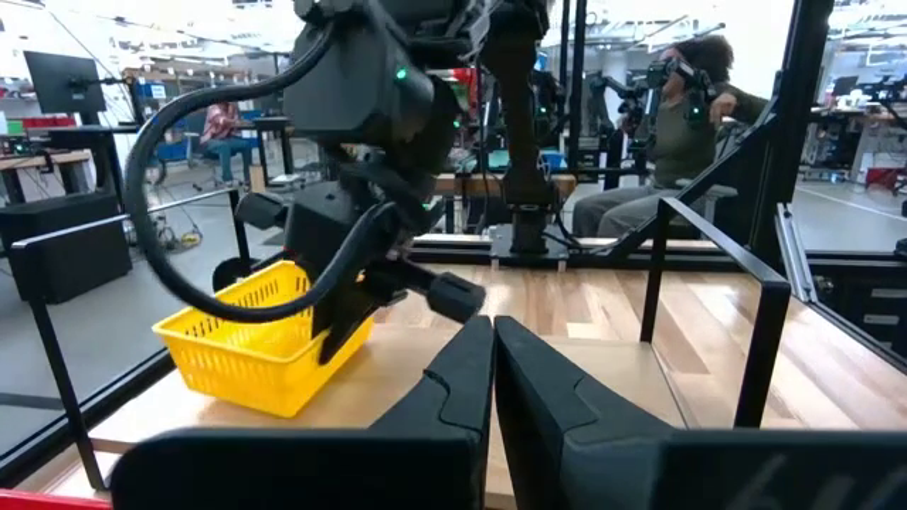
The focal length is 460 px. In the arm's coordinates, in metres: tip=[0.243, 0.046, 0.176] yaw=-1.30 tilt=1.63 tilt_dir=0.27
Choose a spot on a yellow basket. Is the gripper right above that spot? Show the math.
Yellow basket: at (247, 363)
Going straight down, the gripper lands: below the image
Error right in the image ≈ -0.156 m
Error up in the image ≈ 0.180 m
Image right, in the arm's axes = (cos(yaw), sin(yaw)) = (cos(-1.30), sin(-1.30)) = (0.267, -0.964)
Image up, in the arm's axes = (-sin(yaw), cos(yaw)) = (0.964, 0.267)
Move = error right * image right + error up * image up = -0.156 * (0.267, -0.964) + 0.180 * (0.964, 0.267) = (0.132, 0.198) m
New position = tip + move = (0.243, 0.046) + (0.132, 0.198) = (0.375, 0.244) m
Distance to move = sqrt(0.132^2 + 0.198^2) = 0.238 m
Lined up (within 0.02 m)? 0.238 >= 0.02, so no
